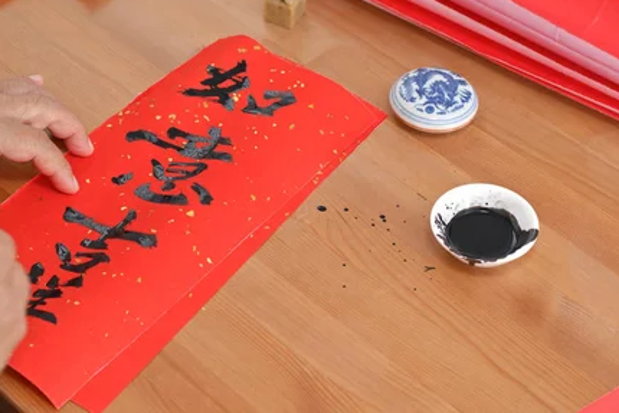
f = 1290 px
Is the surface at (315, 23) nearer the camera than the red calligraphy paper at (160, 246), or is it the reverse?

the red calligraphy paper at (160, 246)

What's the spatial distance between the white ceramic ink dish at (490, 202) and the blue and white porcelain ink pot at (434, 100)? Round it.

11 cm

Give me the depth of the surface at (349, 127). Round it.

112 cm

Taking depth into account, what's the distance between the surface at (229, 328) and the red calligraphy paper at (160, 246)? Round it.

9 cm

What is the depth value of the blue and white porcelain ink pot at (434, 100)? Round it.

111 cm

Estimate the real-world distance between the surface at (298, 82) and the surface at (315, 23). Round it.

9 cm

